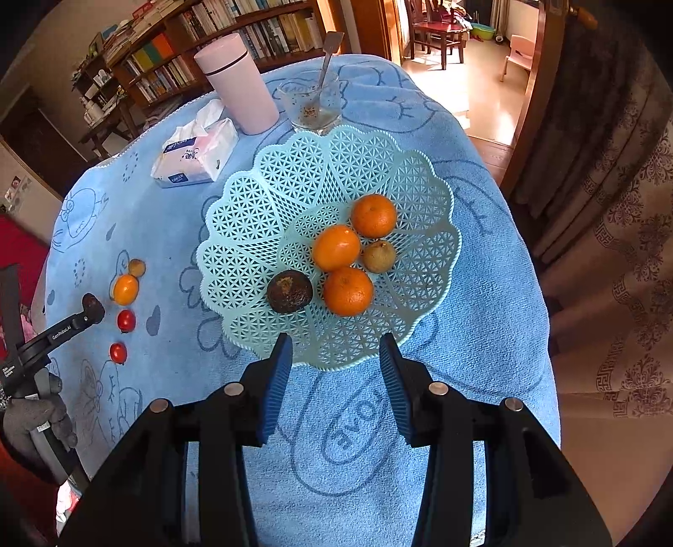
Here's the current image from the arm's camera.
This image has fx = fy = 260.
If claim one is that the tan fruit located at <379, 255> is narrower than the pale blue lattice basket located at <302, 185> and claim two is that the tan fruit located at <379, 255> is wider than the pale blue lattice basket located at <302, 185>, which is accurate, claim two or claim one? claim one
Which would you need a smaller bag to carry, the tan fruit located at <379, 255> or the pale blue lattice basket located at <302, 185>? the tan fruit
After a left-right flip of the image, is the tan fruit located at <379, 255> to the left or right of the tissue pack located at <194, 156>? left
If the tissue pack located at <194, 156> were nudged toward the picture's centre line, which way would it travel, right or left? right
